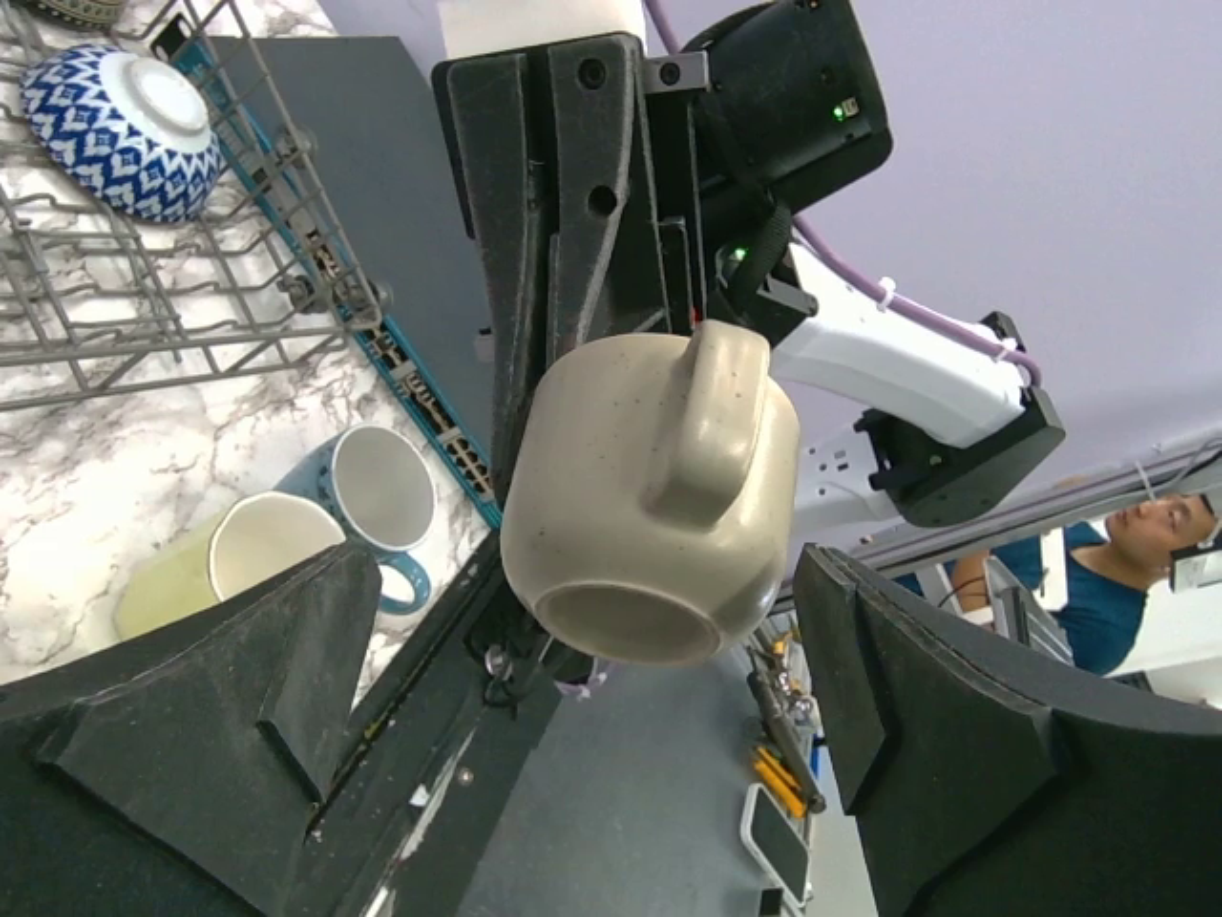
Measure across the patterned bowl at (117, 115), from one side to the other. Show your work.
Actual size ≈ 9.2 cm
Edges: (81, 181), (170, 69)
Apparent size = √((170 - 81)² + (181 - 69)²) = 143 px
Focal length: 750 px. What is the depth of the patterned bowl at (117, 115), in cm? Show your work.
Depth = focal length × actual size / apparent size = 750 × 9.2 / 143 = 48.3 cm
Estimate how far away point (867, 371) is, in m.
0.405
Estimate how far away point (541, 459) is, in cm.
15.4
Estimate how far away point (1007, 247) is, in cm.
71.6
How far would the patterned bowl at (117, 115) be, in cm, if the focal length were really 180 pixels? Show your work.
Depth = focal length × actual size / apparent size = 180 × 9.2 / 143 = 11.6 cm
